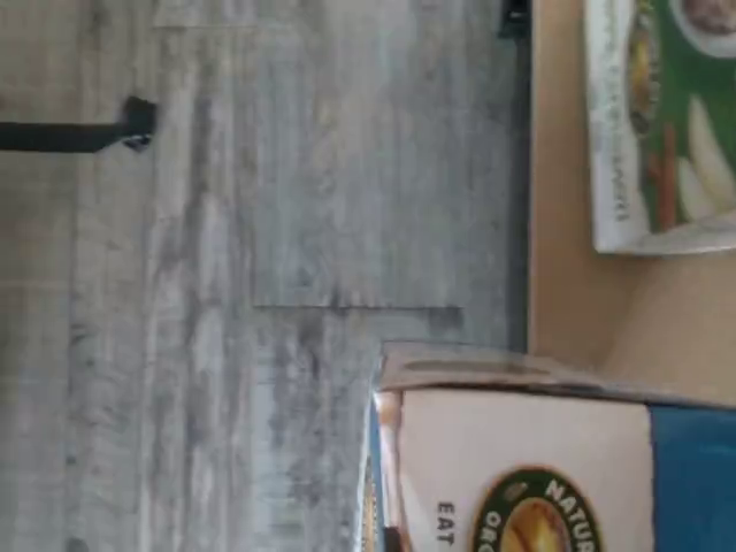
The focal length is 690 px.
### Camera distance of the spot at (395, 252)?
0.437 meters

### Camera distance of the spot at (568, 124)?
0.354 meters

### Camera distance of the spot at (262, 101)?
0.447 meters

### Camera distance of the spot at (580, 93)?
0.353 meters

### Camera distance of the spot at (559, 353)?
0.351 meters

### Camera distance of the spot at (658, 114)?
0.256 meters

